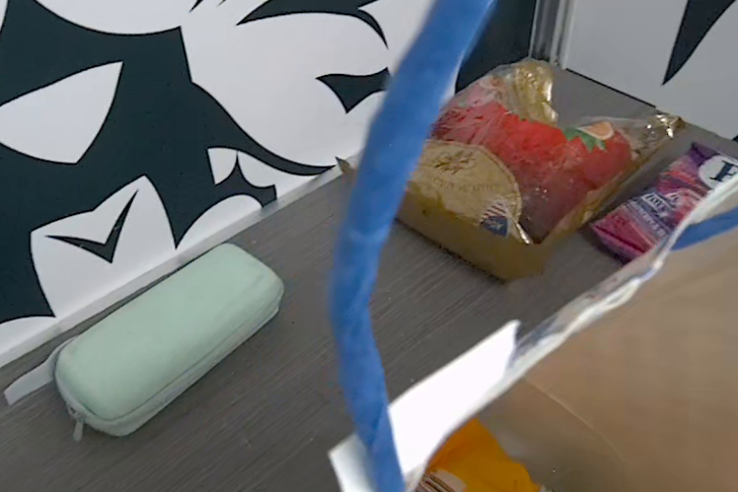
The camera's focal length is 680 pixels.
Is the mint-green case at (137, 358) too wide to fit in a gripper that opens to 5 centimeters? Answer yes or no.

yes

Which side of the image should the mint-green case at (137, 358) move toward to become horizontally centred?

right

